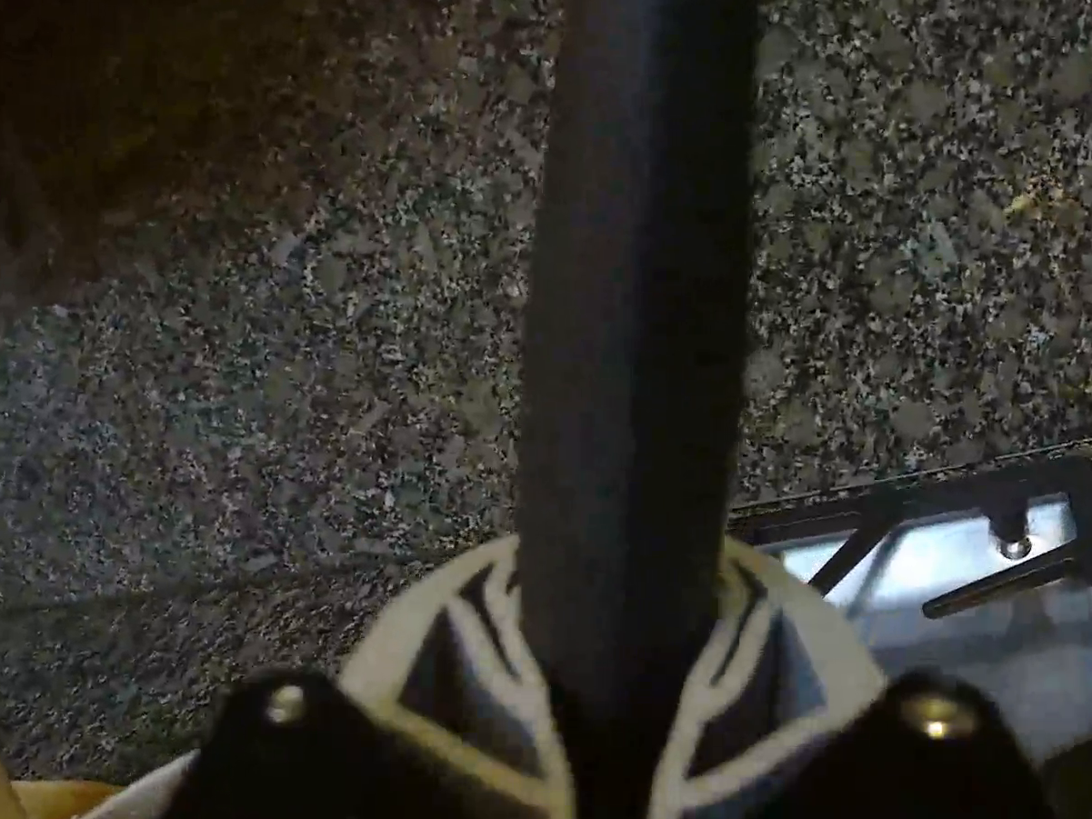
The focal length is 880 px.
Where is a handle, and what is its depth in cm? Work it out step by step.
Position in the image: (643, 224)
Edges: (545, 164), (747, 176)
Apparent size = √((747 - 545)² + (176 - 164)²) = 202 px
Real size ≈ 1.8 cm
Depth = focal length × real size / apparent size = 880 × 1.8 / 202 = 7.8 cm
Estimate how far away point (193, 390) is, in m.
0.59
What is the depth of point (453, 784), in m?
0.07
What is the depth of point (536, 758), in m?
0.08
